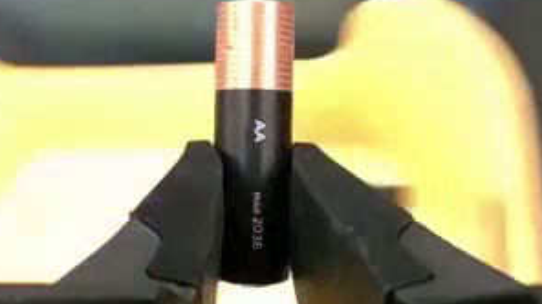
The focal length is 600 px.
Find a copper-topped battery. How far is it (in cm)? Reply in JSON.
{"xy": [251, 151], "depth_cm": 9.9}
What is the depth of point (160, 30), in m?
0.279
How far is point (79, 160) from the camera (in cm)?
33.6
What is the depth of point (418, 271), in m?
0.062
